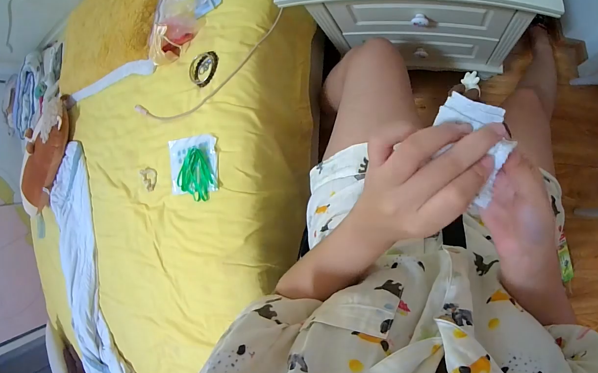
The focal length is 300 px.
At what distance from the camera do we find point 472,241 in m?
0.331

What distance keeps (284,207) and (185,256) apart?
24.9cm

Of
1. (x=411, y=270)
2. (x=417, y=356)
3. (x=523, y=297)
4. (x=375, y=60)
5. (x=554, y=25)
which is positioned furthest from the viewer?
(x=554, y=25)

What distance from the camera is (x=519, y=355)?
0.168 metres

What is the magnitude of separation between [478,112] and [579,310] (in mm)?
1046

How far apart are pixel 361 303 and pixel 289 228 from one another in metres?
0.405

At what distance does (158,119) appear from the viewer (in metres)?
0.636

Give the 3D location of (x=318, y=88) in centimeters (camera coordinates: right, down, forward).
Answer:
(4.5, -27.0, 80.7)

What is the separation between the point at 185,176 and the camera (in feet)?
1.938

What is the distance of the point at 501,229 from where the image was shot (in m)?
0.221

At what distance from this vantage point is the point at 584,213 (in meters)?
0.647

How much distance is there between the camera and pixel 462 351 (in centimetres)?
17.3

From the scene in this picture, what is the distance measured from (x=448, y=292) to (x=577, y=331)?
15.9 cm

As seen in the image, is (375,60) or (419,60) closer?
(375,60)

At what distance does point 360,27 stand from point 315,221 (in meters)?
0.467

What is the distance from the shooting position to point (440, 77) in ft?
2.843

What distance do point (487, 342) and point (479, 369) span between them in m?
0.058

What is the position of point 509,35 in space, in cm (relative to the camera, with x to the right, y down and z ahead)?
(44.1, -35.7, 49.0)

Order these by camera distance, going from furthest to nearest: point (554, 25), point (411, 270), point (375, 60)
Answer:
point (554, 25) > point (375, 60) > point (411, 270)

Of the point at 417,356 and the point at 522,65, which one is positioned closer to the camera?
the point at 417,356

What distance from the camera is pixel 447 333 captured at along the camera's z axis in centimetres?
19.1

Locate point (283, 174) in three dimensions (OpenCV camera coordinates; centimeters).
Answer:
(-3.3, -2.5, 64.8)

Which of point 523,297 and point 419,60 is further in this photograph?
point 419,60
